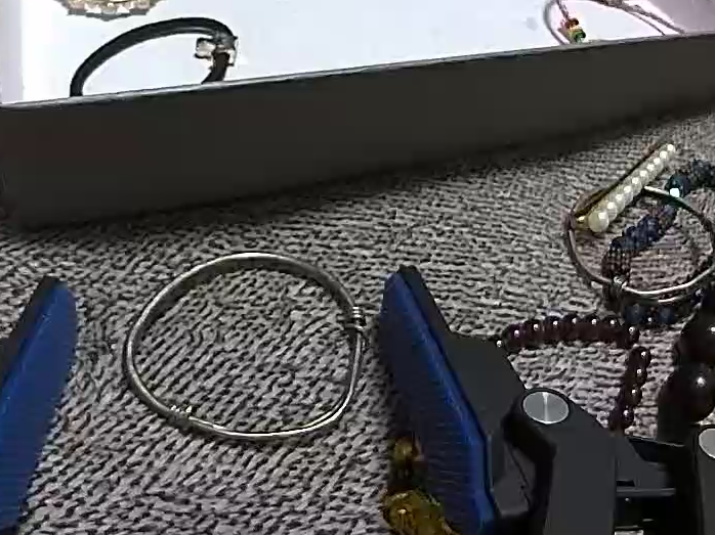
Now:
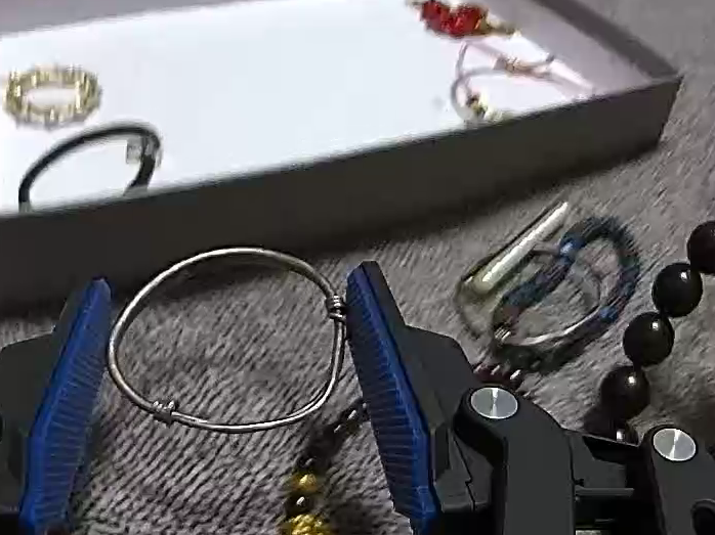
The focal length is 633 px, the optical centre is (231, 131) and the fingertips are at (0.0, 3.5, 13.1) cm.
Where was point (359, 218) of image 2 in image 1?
[455, 137]
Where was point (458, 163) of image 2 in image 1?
[556, 88]
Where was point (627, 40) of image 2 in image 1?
out of view
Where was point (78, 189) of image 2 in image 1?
[139, 83]
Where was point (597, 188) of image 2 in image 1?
[698, 133]
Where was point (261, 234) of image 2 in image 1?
[348, 142]
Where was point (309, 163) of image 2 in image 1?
[398, 68]
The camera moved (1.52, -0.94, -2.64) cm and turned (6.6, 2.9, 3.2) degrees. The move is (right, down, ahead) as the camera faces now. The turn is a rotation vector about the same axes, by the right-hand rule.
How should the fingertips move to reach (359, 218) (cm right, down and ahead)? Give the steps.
Match in image 1: (455, 137)
Lens distortion: too large to triangulate
Depth ≈ 18.6 cm
Right of the camera = (x − centre x) × depth ÷ focal length = (359 − 231) × 18.6 ÷ 633 = 3.8 cm
Down from the camera = (y − centre y) × depth ÷ focal length = (218 − 131) × 18.6 ÷ 633 = 2.6 cm
Offset = (right, down, depth) − fingertips = (3.8, 2.6, 18.6) − (0.0, 3.5, 13.1) = (3.8, -0.9, 5.5) cm
Between the fingers? no
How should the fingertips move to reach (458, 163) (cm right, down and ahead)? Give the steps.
Match in image 1: (556, 88)
Lens distortion: too large to triangulate
Depth ≈ 19.0 cm
Right of the camera ≈ 7.1 cm
Down from the camera ≈ 1.0 cm
Offset = (right, down, depth) − fingertips = (7.1, 1.0, 19.0) − (0.0, 3.5, 13.1) = (7.1, -2.5, 5.9) cm
Between the fingers? no
